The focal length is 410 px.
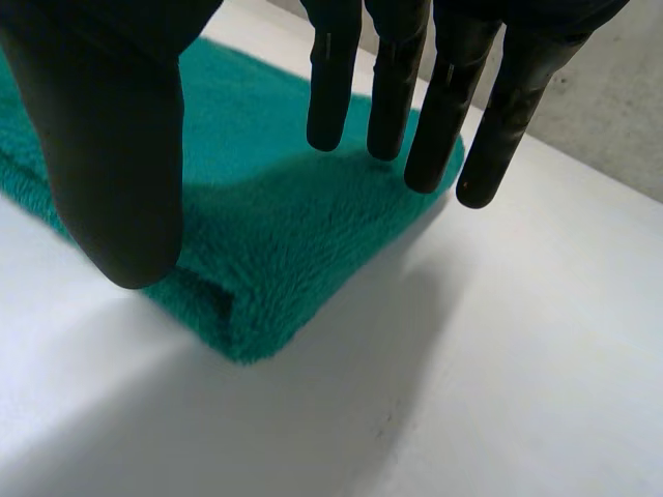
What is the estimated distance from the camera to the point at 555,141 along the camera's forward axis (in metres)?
0.561

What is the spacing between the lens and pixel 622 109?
0.510 meters

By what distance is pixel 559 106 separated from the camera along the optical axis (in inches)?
21.43

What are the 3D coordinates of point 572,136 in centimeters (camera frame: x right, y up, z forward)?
(33.1, 14.8, 54.8)

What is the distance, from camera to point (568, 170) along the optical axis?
484mm

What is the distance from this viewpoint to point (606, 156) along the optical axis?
53.6 cm

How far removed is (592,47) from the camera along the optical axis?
505mm

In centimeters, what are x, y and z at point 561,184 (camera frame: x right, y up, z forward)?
(25.0, 6.5, 43.3)

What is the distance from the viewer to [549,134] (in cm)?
56.2

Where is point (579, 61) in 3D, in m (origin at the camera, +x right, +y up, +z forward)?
(0.322, 0.235, 0.517)

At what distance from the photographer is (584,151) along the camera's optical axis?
1.794 ft

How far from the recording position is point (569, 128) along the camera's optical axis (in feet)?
1.796
